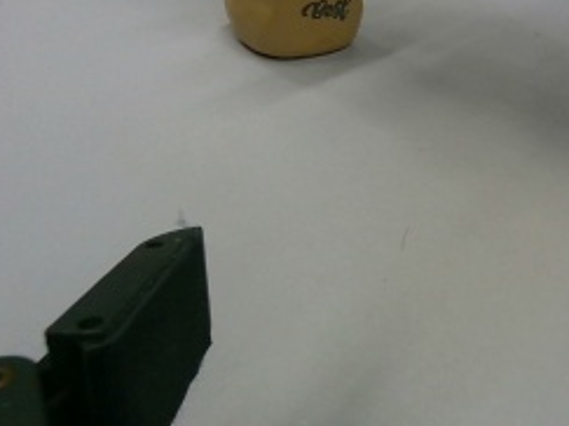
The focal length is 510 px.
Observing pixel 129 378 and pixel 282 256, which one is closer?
pixel 129 378

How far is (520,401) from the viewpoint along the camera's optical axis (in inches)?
6.51

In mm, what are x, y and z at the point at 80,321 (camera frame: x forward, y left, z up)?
(70, 26, -14)

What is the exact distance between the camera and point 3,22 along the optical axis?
12.23 inches

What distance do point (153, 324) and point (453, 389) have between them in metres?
0.126

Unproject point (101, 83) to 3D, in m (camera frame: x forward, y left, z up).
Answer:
(0.277, 0.093, 0.067)

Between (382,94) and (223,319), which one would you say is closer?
(223,319)

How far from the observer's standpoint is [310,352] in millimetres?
175

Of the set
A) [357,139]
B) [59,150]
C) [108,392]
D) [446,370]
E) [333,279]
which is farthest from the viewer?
[357,139]

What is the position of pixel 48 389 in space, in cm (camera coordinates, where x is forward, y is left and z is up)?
(6.9, 3.0, -2.3)

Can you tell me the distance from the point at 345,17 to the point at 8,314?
23.4 cm

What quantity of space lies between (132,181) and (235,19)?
0.135m

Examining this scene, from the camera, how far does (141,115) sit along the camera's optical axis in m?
0.260

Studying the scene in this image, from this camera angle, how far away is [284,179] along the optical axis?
237mm

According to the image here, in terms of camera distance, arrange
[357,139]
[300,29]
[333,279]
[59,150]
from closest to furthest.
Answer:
[333,279]
[59,150]
[357,139]
[300,29]

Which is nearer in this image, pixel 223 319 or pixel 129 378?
pixel 129 378

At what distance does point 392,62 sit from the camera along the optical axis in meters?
0.329

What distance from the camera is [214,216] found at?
0.217m

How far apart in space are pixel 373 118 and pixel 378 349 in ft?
0.477

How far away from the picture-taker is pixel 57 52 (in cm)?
29.3

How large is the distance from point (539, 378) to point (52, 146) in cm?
22.2

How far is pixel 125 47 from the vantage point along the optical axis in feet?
1.001

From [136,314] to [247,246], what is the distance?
13.4cm
